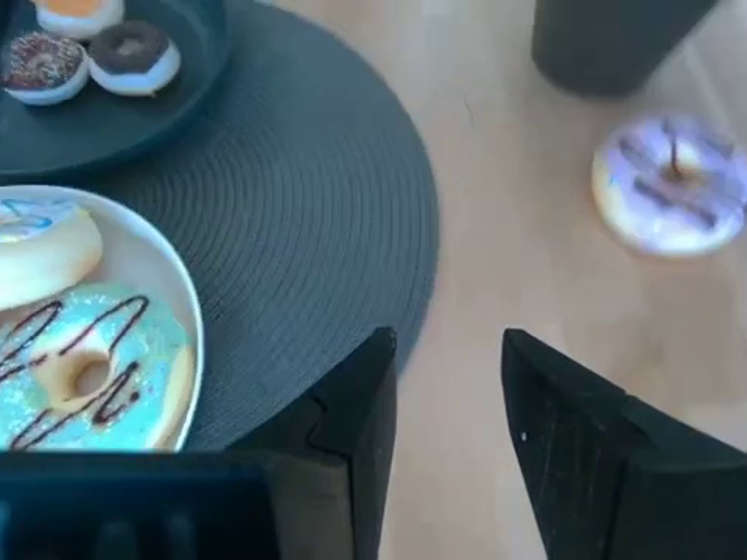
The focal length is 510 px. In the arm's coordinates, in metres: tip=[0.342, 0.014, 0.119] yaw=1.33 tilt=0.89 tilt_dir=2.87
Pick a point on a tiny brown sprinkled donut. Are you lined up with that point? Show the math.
Tiny brown sprinkled donut: at (45, 69)
Going straight down, the gripper lands at: (410, 471)
Error right in the picture: about -0.211 m
Error up in the picture: about 0.212 m
Picture right, in the arm's axes = (cos(yaw), sin(yaw)) = (cos(1.33), sin(1.33)) = (0.238, 0.971)
Picture up, in the arm's axes = (-sin(yaw), cos(yaw)) = (-0.971, 0.238)
Move = error right * picture right + error up * picture up = -0.211 * (0.238, 0.971) + 0.212 * (-0.971, 0.238) = (-0.256, -0.154) m
Target = tip + move = (0.342, 0.014) + (-0.256, -0.154) = (0.086, -0.140) m
Length of the move = sqrt((-0.256)^2 + (-0.154)^2) = 0.299 m
Lined up (within 0.02 m)? 0.299 >= 0.02, so no
